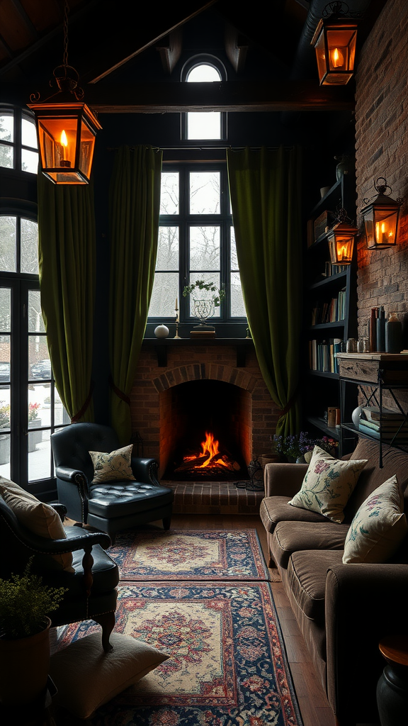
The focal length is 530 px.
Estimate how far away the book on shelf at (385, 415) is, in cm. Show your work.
Opposite edges: (362, 413), (404, 417)
True size ≈ 25.9 cm
Size in the image = √((404 − 362)² + (417 − 413)²) = 42 px
Depth = focal length × true size / size in the image = 530 × 25.9 / 42 = 326.8 cm
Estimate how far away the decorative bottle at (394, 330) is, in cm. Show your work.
Opposite edges: (393, 312), (393, 353)
True size ≈ 24.7 cm
Size in the image = 353 − 312 = 41 px
Depth = focal length × true size / size in the image = 530 × 24.7 / 41 = 319.3 cm
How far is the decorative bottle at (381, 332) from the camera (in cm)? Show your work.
Opposite edges: (381, 306), (380, 352)
True size ≈ 28.8 cm
Size in the image = √((381 − 380)² + (352 − 306)²) = 46 px
Depth = focal length × true size / size in the image = 530 × 28.8 / 46 = 331.8 cm
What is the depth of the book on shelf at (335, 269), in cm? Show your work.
Opposite edges: (324, 264), (346, 268)
True size ≈ 20.6 cm
Size in the image = √((346 − 324)² + (268 − 264)²) = 22 px
Depth = focal length × true size / size in the image = 530 × 20.6 / 22 = 496.3 cm
